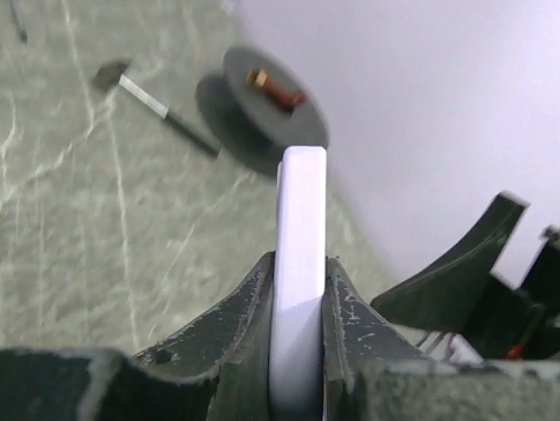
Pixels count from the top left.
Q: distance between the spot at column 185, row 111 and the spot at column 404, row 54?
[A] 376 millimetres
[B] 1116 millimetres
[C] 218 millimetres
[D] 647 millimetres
A
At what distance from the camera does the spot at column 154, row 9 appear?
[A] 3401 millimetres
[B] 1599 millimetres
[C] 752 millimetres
C
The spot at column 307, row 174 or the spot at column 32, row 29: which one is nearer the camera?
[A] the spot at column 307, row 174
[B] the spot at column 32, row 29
A
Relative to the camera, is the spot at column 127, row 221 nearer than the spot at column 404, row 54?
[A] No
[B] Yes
B
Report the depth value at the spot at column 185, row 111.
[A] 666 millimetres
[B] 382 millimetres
A
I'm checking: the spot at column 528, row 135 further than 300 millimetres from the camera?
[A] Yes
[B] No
A
